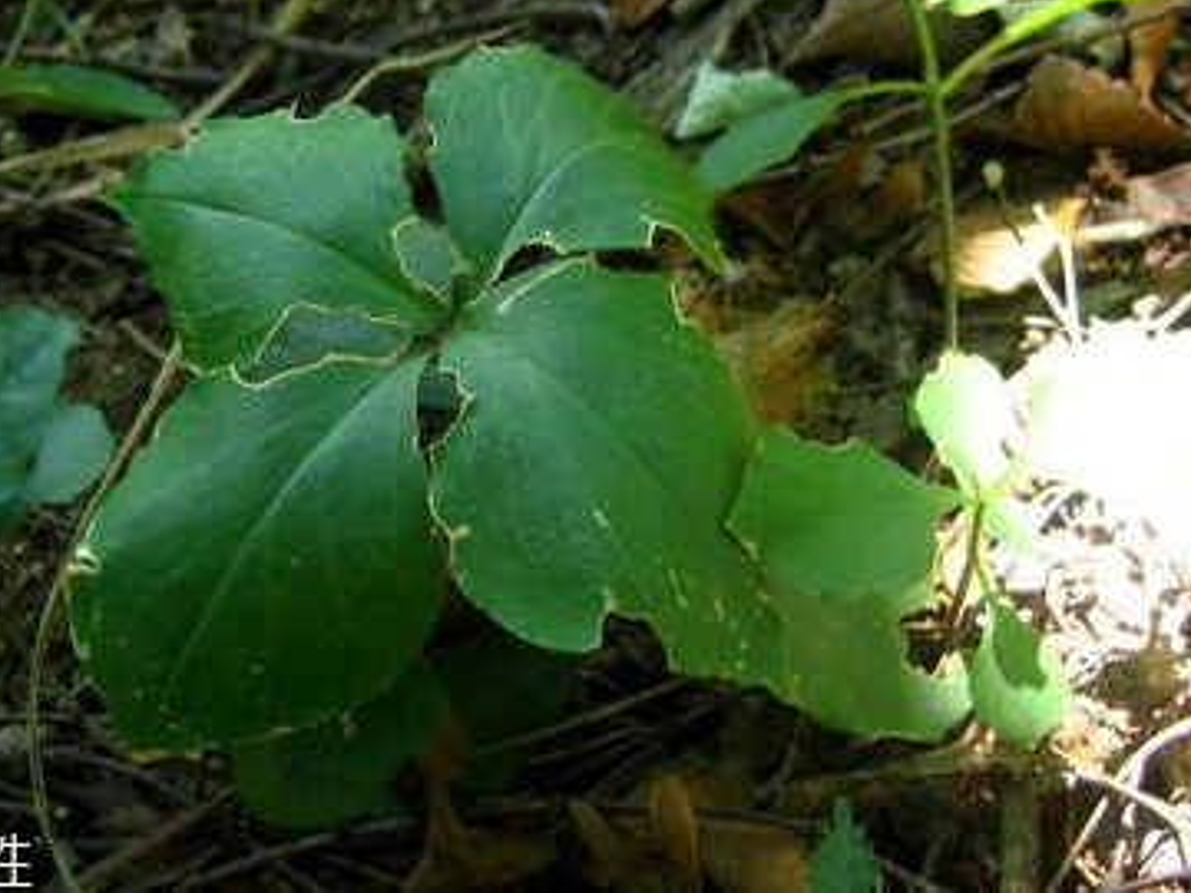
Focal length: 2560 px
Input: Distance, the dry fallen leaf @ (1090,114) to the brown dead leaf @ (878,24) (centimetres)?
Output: 6.3 centimeters
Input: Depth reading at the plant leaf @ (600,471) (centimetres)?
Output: 48.1 centimeters
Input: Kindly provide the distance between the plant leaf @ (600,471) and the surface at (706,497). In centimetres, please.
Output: 2.3 centimeters
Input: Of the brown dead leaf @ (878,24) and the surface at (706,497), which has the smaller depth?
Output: the surface at (706,497)
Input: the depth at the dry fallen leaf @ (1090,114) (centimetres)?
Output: 61.7 centimeters
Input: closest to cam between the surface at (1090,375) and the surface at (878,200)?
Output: the surface at (1090,375)
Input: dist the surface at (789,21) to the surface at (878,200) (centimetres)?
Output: 7.1 centimeters
